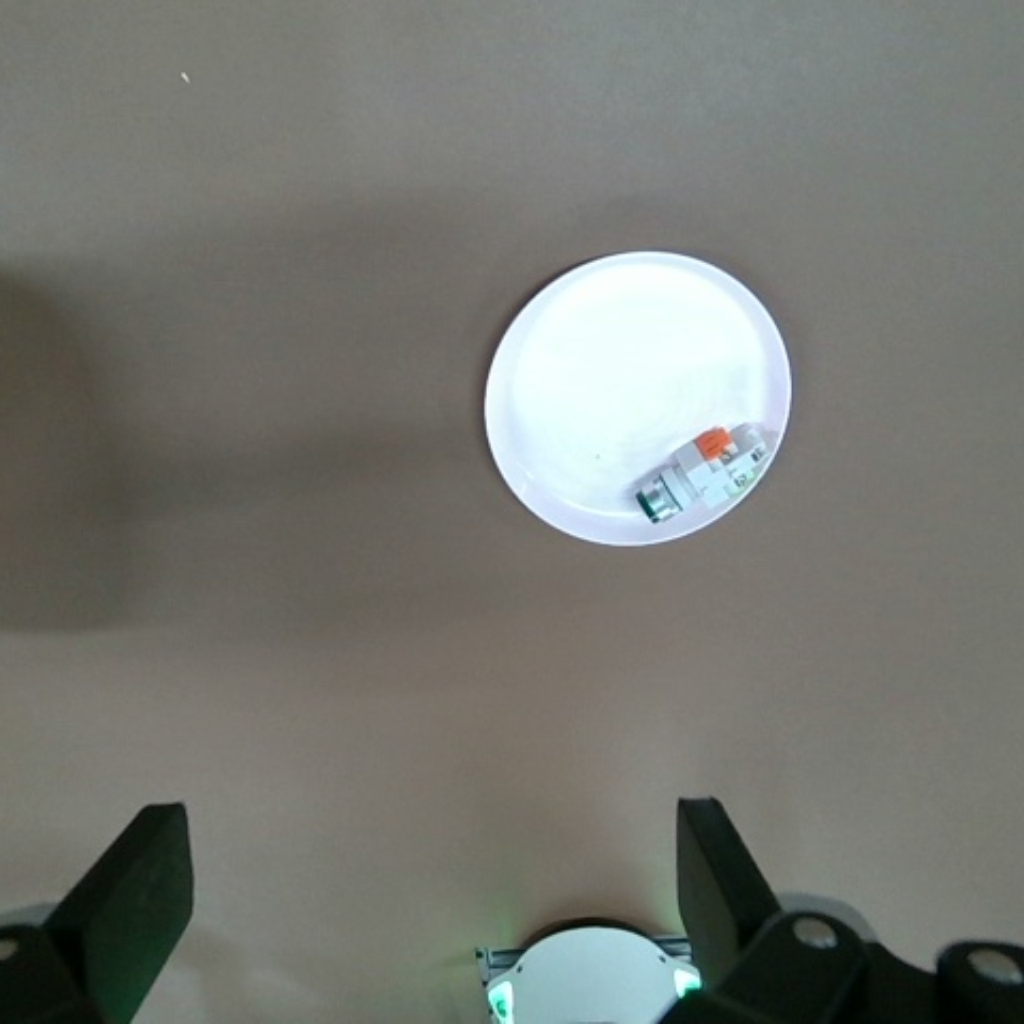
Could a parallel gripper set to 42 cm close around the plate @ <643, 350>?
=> yes
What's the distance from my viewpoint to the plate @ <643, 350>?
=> approx. 50.0 cm
